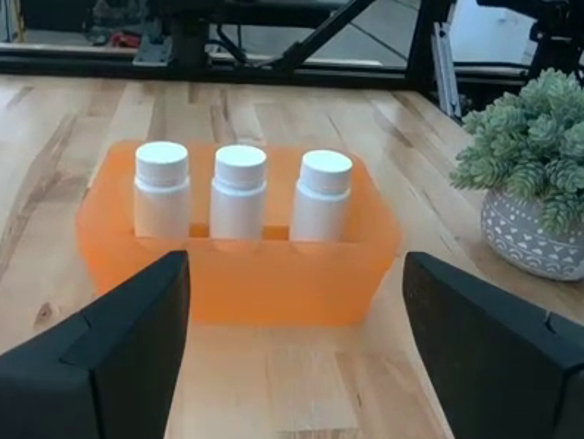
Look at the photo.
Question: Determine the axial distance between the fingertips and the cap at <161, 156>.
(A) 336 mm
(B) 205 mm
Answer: B

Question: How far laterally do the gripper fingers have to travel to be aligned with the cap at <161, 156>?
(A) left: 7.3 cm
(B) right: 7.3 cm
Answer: A

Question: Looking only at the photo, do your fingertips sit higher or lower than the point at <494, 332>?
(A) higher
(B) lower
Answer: A

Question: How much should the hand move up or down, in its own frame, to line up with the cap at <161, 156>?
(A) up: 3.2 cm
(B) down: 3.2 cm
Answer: B

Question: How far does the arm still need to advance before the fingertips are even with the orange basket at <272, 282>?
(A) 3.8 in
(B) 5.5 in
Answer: B

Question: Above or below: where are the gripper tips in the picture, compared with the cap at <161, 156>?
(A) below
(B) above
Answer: A

